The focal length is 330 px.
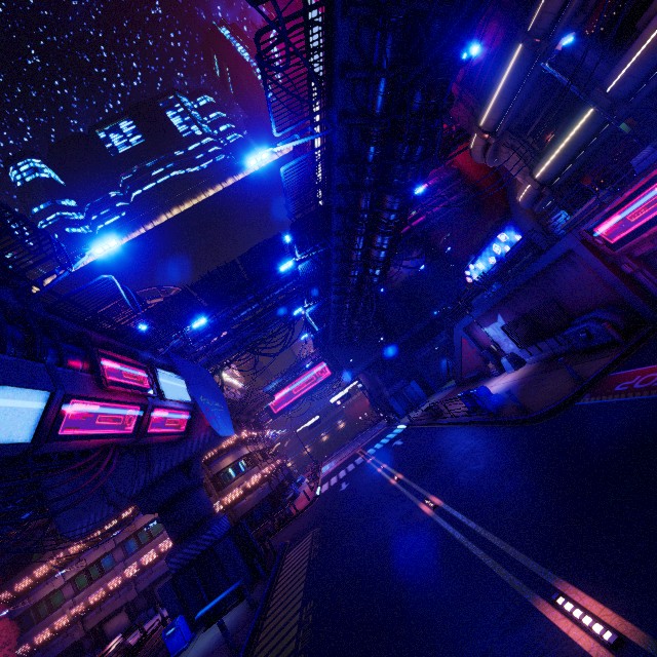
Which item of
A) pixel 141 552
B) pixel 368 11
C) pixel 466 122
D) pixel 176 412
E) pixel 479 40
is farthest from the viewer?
pixel 141 552

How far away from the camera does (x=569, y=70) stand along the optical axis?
15.6m

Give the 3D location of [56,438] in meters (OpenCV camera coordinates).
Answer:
(-7.99, 3.25, 9.67)

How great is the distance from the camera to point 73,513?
736 inches

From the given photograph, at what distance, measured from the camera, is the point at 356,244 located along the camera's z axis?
18.9 m

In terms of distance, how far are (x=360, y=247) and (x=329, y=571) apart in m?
15.6

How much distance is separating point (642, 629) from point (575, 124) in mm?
19767

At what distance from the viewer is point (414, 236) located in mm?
32938

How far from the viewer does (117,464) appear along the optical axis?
18109 mm

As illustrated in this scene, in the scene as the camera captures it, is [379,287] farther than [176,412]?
Yes

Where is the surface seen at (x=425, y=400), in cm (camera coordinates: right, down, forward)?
(1146, 855, 3881)

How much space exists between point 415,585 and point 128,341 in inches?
593

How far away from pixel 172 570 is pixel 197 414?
8.06m

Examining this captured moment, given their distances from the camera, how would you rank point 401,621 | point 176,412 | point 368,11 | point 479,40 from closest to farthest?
1. point 401,621
2. point 368,11
3. point 176,412
4. point 479,40

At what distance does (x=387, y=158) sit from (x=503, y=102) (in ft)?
35.8

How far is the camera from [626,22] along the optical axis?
13.5 metres

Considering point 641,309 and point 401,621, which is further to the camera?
point 641,309

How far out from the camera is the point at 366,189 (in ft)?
47.1

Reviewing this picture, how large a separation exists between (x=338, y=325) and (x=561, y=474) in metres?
26.0

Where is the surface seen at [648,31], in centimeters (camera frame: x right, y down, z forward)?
(1196, -1111, 1228)

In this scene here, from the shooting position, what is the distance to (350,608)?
363 inches

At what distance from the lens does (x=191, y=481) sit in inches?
762

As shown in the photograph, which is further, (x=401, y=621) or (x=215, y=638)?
(x=215, y=638)
